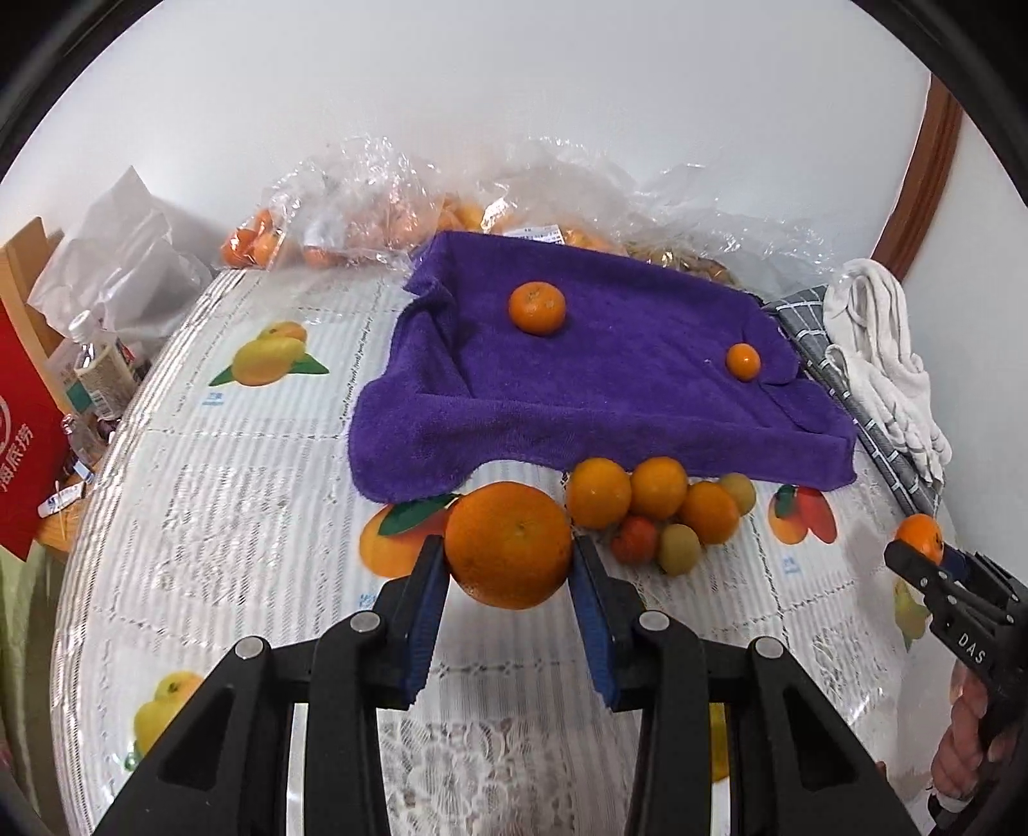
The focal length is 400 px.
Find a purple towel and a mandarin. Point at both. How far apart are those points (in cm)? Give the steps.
Purple towel: at (611, 387), depth: about 25.8 cm
Mandarin: at (538, 307), depth: about 25.9 cm
Difference across the image: about 7.4 cm
Depth difference = 25.9 - 25.8 = 0.1 cm
Straight-line distance = sqrt(difference across the image^2 + depth difference^2) = sqrt(7.4^2 + 0.1^2) = 7.4 cm
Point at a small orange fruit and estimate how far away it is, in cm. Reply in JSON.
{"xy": [743, 363], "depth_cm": 28.4}
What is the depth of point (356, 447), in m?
0.179
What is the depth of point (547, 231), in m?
0.343
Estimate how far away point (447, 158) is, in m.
0.343
